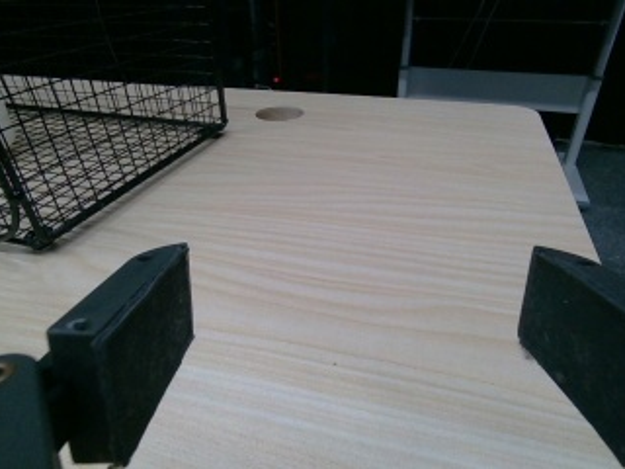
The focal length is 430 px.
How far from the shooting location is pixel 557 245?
22.9 cm

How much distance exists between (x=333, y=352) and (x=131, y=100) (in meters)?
0.43

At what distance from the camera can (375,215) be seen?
0.26m

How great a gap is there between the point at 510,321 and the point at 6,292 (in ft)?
0.77

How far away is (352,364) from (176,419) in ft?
0.22

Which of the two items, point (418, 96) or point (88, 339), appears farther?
point (418, 96)

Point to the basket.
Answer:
[47, 147]

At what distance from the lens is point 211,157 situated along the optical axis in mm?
342

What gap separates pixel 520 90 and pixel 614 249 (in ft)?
2.67

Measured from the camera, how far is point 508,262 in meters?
0.21

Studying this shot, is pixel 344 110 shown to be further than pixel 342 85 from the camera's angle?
No

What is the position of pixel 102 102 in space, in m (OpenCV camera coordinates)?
(-0.240, -0.151, 0.483)

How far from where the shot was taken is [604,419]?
7.1 cm

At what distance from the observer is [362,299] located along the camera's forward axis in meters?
0.20

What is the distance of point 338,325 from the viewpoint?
0.18m

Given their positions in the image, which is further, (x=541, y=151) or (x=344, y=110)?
(x=344, y=110)

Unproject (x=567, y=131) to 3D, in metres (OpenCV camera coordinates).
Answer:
(1.282, -0.516, 2.118)

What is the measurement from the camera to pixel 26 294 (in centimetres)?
20.5
